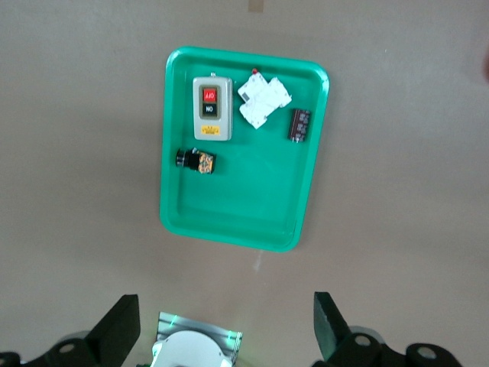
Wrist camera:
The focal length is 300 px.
1. Is the green tray near <250, 204> more than 11 cm in width?
a. No b. Yes
b
2. Estimate the distance from the camera to the green tray near <250, 204>.
a. 56 cm b. 33 cm
a
